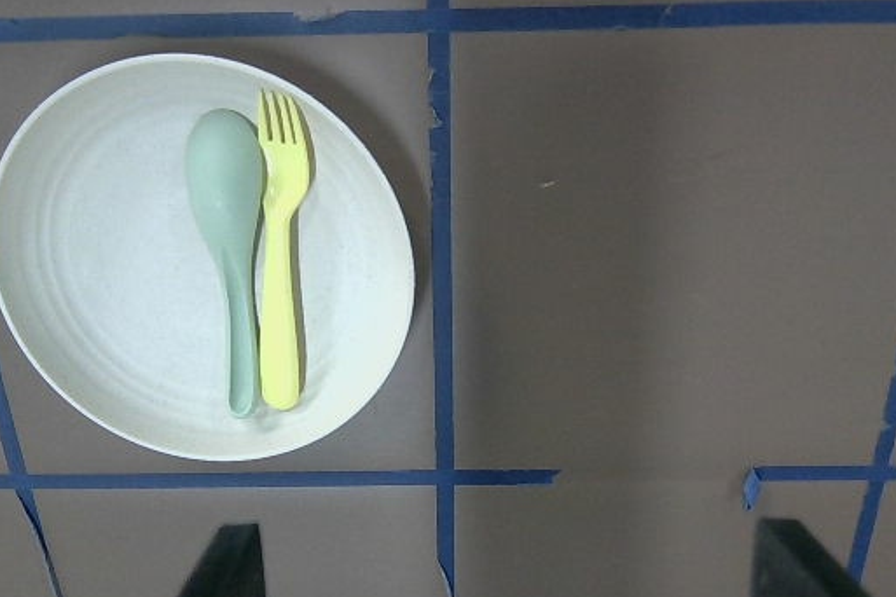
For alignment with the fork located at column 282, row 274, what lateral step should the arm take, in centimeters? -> Just about 9.7 cm left.
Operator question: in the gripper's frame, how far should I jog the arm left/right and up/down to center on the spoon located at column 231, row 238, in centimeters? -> It's 11.8 cm left and 3.9 cm up.
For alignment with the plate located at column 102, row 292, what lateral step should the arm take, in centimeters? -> Just about 18.9 cm left.
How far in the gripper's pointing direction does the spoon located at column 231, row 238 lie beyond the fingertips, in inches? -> About 9.2 in, forward only.
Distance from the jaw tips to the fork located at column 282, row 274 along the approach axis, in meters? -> 0.243 m or so.
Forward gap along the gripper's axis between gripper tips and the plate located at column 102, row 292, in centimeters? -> Something like 25.0 cm.
